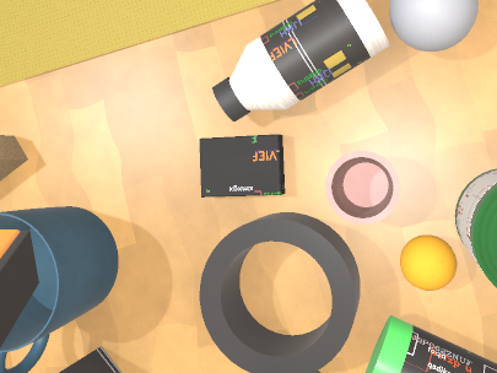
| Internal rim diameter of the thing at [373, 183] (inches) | 1.6 |
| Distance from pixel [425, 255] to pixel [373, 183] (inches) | 2.6 |
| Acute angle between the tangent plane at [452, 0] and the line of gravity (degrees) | 68 |
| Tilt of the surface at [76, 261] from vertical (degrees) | 1 |
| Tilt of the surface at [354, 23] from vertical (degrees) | 74 |
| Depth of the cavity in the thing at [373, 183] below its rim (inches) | 1.6 |
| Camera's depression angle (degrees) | 75 |
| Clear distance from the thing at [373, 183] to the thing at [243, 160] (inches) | 1.5 |
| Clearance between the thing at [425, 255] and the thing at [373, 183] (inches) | 1.0 |
